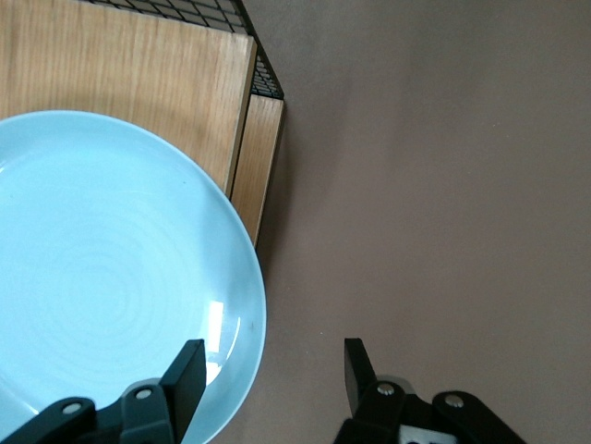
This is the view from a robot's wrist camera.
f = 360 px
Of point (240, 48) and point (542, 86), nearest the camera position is point (240, 48).
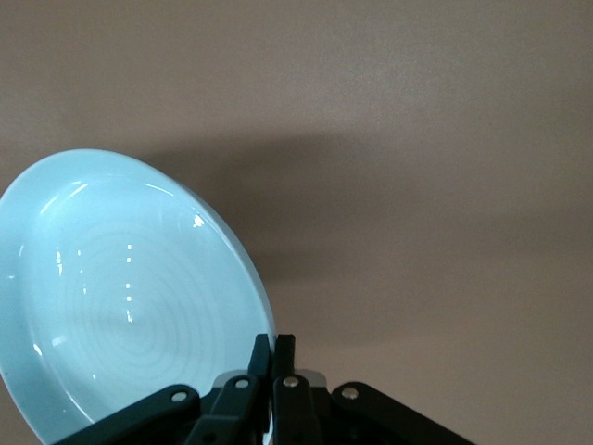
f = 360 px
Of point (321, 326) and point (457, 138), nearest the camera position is point (457, 138).
